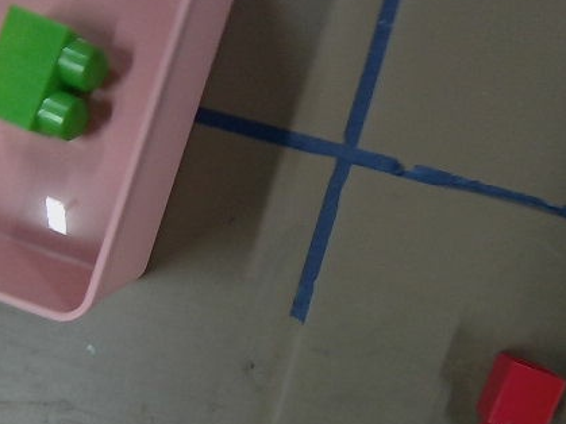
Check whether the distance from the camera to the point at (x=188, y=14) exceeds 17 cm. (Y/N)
Y

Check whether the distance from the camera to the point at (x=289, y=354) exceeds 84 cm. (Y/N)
N

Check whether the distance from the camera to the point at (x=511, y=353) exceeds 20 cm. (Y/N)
Y

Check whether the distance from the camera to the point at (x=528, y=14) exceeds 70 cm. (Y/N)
N

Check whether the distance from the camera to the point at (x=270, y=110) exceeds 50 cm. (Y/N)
N

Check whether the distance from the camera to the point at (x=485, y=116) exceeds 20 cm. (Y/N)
Y

